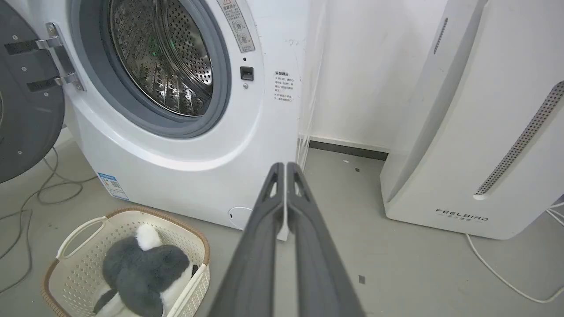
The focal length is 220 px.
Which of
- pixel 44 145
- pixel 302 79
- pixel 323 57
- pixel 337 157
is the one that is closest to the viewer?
pixel 302 79

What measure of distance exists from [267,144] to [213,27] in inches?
8.45

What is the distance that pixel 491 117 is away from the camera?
0.431 meters

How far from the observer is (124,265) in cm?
46.8

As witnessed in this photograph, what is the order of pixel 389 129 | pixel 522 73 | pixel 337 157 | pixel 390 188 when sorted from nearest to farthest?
pixel 522 73
pixel 390 188
pixel 389 129
pixel 337 157

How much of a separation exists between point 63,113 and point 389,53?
93.4 cm

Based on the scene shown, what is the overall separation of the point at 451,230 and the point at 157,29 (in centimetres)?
103.6

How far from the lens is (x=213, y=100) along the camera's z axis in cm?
41.1

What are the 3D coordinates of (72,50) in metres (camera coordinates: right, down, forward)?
(-0.434, -0.221, 0.430)

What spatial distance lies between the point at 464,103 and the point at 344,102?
46.2cm

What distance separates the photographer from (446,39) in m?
0.465

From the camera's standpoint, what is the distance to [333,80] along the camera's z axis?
0.825 m

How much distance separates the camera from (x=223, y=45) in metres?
0.354

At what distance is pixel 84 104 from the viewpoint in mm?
505

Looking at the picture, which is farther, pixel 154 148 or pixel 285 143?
pixel 154 148

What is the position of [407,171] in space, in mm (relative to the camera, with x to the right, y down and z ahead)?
(363, 44, 616)

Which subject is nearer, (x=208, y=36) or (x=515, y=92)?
(x=208, y=36)

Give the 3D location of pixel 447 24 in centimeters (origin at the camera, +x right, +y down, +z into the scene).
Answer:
(36.9, -29.2, 46.2)

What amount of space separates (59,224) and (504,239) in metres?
1.427

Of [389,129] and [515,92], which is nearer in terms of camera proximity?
[515,92]

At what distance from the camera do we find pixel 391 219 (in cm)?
71.8

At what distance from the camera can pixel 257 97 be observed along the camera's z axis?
387 mm

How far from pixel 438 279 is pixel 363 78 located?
2.202 feet
